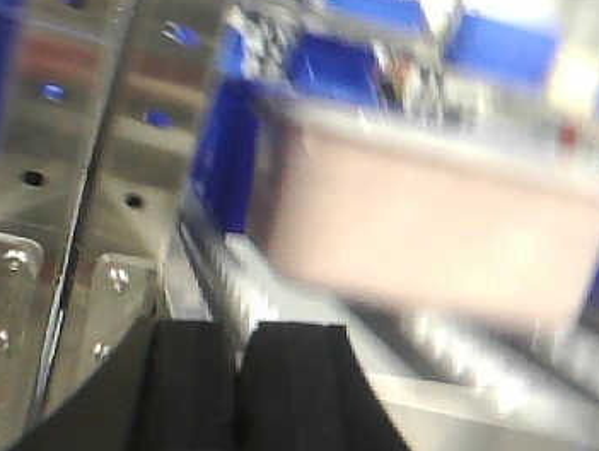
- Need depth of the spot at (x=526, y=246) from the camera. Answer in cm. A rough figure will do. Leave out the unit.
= 71
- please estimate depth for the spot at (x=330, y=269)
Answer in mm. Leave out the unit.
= 678
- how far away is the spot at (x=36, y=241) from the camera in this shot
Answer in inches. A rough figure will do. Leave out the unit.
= 18
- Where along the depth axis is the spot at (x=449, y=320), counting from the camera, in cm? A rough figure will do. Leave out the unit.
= 71
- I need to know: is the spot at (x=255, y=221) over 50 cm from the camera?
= Yes.
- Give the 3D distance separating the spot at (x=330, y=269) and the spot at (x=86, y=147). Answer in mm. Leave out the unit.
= 283
